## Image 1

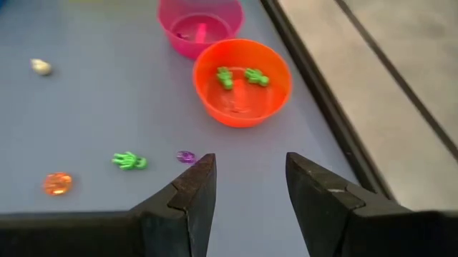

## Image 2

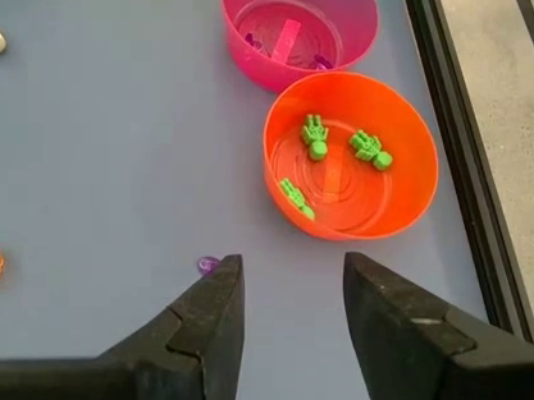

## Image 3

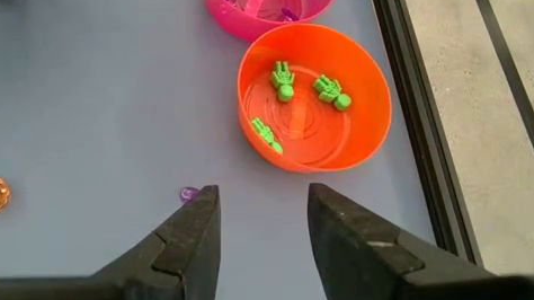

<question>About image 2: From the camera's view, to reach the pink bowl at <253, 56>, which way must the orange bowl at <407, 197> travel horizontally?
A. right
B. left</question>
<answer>B. left</answer>
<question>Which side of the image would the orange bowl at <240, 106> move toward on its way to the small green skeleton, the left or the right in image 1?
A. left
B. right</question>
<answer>A. left</answer>
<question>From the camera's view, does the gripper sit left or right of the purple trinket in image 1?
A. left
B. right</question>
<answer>B. right</answer>
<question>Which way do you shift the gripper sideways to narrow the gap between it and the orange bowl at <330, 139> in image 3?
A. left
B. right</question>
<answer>B. right</answer>
